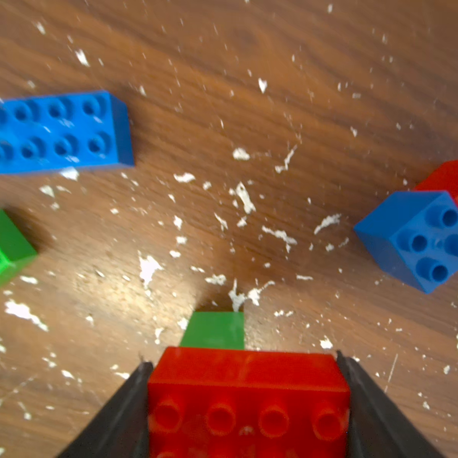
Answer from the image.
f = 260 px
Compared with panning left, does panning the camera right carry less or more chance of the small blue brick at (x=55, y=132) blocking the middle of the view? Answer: Less.
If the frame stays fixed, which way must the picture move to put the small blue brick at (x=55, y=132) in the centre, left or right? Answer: Right.
